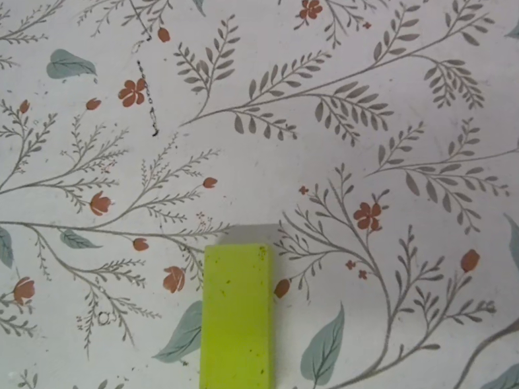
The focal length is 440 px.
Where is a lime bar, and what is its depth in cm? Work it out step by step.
Pixel: (238, 321)
Opposite edges: (202, 322), (273, 322)
Size in the image = 273 - 202 = 71 px
True size: about 3.1 cm
Depth = focal length * true size / size in the image = 440 * 3.1 / 71 = 19.2 cm
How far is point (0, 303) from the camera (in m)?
0.221
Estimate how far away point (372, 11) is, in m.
0.243
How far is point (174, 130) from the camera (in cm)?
23.7
